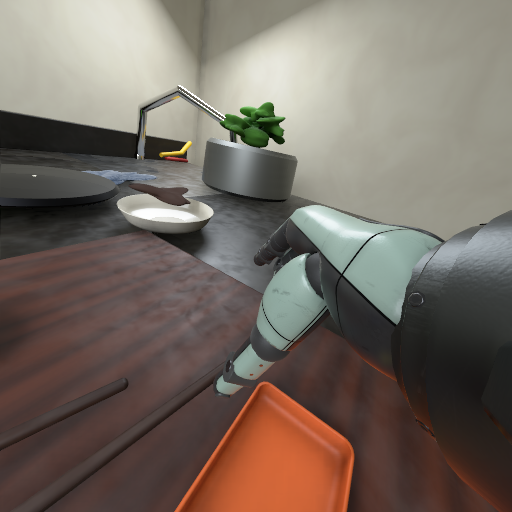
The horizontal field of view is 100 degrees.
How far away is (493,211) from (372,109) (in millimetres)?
1036

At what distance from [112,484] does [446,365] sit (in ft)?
0.705

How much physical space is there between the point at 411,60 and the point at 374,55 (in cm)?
23.3

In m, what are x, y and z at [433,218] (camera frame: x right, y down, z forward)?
(1.268, -0.268, 1.524)

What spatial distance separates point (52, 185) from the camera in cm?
54.1

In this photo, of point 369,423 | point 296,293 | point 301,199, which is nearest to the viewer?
point 296,293

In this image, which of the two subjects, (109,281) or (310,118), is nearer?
(109,281)

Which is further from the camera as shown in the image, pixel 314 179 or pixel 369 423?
pixel 314 179

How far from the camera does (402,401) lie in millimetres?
239

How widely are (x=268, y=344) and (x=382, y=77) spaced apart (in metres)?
2.025

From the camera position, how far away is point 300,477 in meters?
0.163

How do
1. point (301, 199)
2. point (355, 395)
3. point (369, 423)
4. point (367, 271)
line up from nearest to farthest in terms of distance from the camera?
point (367, 271)
point (369, 423)
point (355, 395)
point (301, 199)

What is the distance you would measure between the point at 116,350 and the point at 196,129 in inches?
104.56

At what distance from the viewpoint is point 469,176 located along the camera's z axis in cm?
136.9

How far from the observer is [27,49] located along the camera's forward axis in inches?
47.99

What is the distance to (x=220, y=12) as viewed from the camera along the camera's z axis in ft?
6.131

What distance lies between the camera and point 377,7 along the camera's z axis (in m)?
1.362

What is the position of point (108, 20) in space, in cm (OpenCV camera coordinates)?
(-100.1, -159.8, 144.7)

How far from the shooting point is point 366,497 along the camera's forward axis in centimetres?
16.3

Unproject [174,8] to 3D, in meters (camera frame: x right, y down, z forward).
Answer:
(-0.664, -2.017, 1.738)

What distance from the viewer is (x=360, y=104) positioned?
1.550 meters

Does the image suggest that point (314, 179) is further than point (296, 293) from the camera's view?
Yes

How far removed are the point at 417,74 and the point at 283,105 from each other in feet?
3.048
